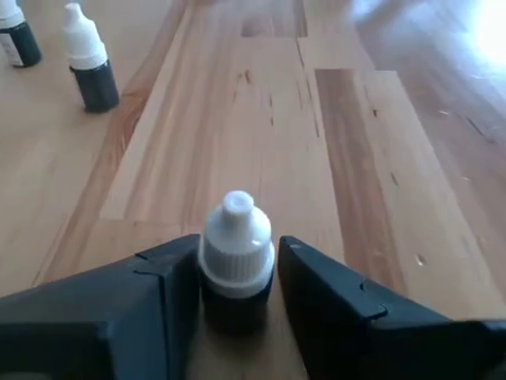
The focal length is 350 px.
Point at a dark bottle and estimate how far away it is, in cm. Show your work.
Position in the image: (86, 53)
Edge pixels: (70, 62), (105, 52)
Size in the image = sqrt((105 - 70)**2 + (62 - 52)**2) = 36 px
Real size ~ 1.6 cm
Distance = focal length * real size / size in the image = 350 * 1.6 / 36 = 15.6 cm
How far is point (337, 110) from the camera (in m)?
0.151
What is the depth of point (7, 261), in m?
0.109
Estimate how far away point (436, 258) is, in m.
0.103
